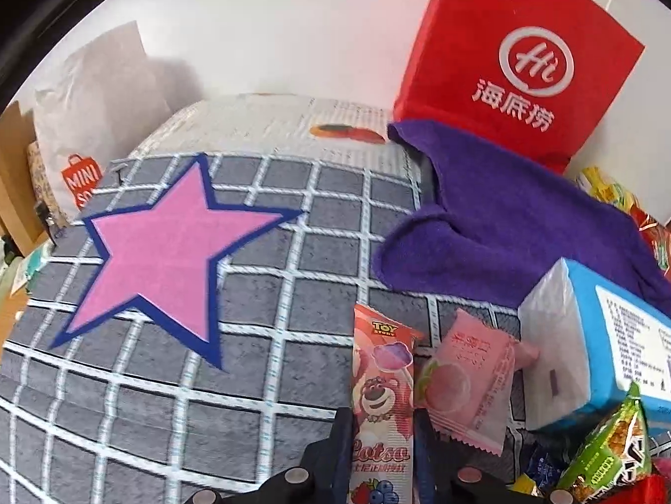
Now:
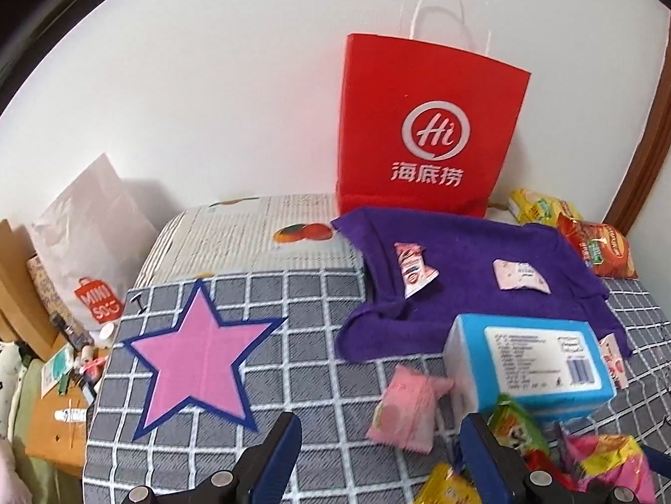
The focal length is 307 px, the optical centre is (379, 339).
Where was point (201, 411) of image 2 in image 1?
[146, 319]
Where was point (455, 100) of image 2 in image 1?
[565, 37]
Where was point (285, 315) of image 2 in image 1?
[305, 208]
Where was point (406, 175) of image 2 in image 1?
[490, 99]
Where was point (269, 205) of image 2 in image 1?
[312, 102]
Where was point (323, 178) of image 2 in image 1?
[382, 92]
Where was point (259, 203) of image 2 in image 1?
[300, 99]
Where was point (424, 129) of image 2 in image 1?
[524, 54]
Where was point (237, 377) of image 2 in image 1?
[212, 278]
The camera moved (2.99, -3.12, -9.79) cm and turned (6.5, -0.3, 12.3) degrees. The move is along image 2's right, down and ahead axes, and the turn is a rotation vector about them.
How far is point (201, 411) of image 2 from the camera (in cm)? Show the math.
Same point in image 1: (146, 319)
Lens distortion: too large to triangulate
Estimated depth ≈ 22.8 cm
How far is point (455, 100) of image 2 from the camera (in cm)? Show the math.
Same point in image 1: (565, 37)
Lens distortion: too large to triangulate
Estimated depth ≈ 27.0 cm
